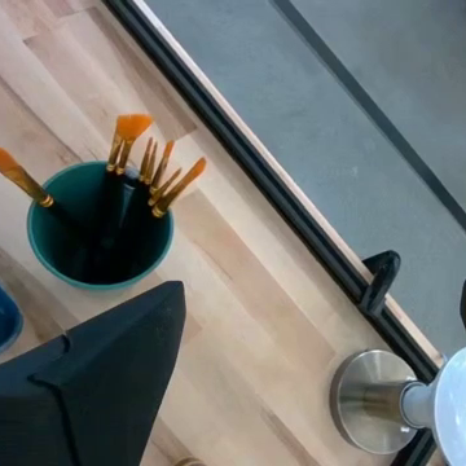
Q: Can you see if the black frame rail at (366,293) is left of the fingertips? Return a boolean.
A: False
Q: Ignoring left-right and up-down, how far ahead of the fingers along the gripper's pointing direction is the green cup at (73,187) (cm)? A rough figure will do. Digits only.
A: 18
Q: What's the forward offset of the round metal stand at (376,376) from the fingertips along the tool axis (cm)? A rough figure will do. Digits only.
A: 26
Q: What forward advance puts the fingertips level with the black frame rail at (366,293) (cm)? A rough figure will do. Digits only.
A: 31
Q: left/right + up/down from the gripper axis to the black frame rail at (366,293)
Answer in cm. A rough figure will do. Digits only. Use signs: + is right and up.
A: [+7, -17]
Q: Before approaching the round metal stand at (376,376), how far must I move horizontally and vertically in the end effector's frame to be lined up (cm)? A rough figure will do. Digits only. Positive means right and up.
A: [+7, -24]
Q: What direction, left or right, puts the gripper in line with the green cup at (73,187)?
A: left
